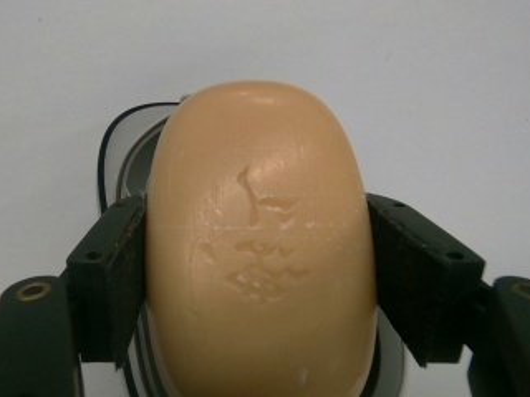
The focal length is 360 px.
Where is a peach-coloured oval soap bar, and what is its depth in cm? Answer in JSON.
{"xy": [262, 277], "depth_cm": 7.6}
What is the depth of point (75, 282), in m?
0.067
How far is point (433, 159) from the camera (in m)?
0.185
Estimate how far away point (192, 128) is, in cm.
8.9
